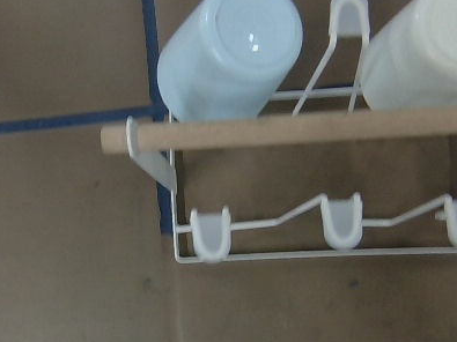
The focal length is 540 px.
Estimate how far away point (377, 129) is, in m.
0.261
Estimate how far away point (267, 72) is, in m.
0.284
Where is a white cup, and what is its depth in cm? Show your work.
Pixel: (229, 56)
Endpoints: (186, 20), (274, 90)
Apparent span = √((274 - 186)² + (90 - 20)²) = 112 px
Actual span ≈ 6.2 cm
Distance = focal length · actual span / apparent span = 540 · 6.2 / 112 = 29.9 cm
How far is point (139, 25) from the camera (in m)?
0.443
